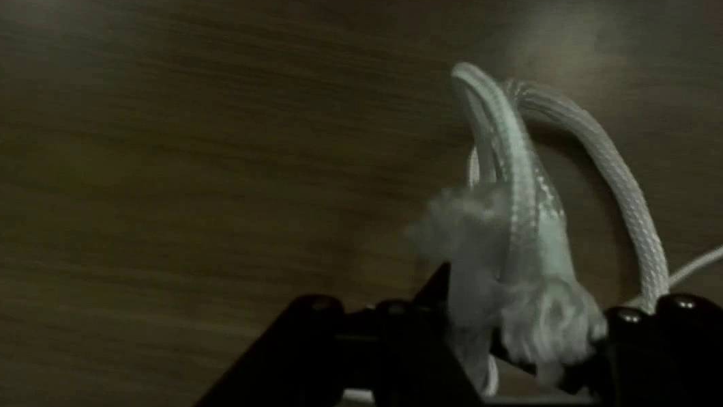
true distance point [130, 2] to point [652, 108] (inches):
11.9
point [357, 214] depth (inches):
10.9
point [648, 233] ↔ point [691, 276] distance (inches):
1.6
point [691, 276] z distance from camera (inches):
11.7
